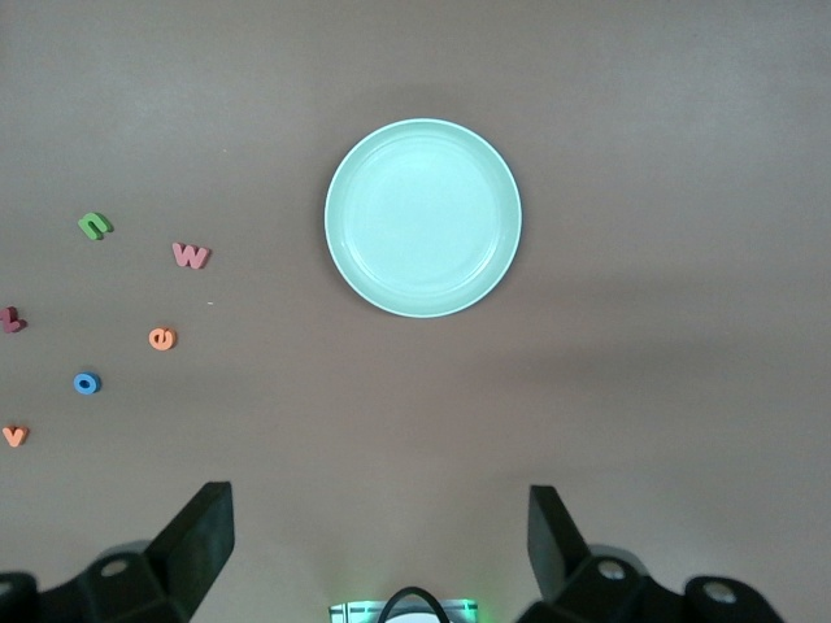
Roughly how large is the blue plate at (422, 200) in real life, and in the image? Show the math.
Actual size ≈ 19.8 cm
Edge pixels: (423, 120), (423, 317)
Size in pixels = 317 - 120 = 197 px
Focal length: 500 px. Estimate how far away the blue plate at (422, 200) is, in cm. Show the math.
Depth = focal length × actual size / size in pixels = 500 × 19.8 / 197 = 50.3 cm
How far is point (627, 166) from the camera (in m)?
0.519
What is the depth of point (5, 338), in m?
0.558
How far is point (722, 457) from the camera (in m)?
0.614
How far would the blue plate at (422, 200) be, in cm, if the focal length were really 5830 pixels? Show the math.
Depth = focal length × actual size / size in pixels = 5830 × 19.8 / 197 = 586.0 cm
